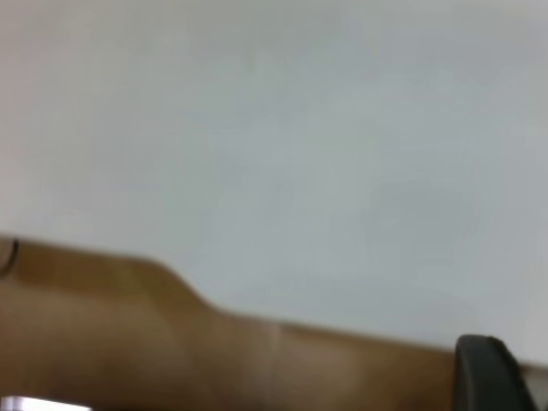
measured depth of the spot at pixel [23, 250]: 49.1 centimeters.
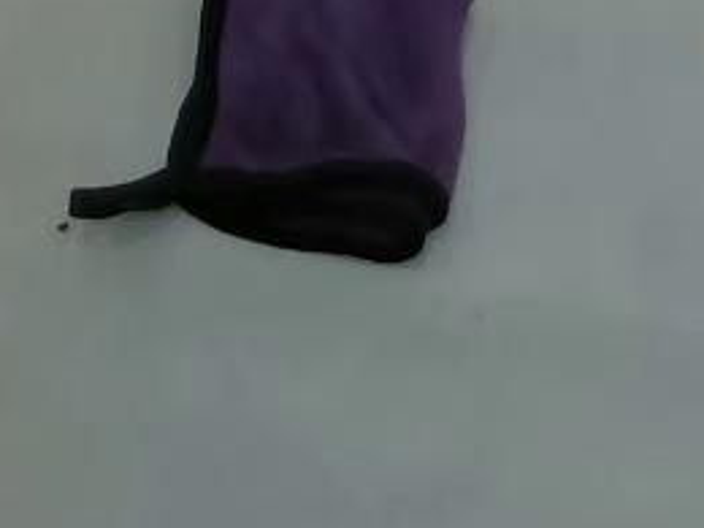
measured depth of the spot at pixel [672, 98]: 60.5 centimeters.
